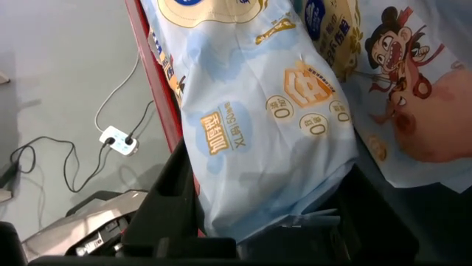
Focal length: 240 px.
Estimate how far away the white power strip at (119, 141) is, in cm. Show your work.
Actual size ~ 9.2 cm
Endpoints: (115, 150), (124, 133)
Size in the image = sqrt((124 - 115)**2 + (150 - 133)**2) = 19 px
Distance = focal length * actual size / size in the image = 240 * 9.2 / 19 = 116.2 cm
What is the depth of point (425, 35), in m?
0.115
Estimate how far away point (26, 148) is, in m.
1.236
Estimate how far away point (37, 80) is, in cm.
138.0
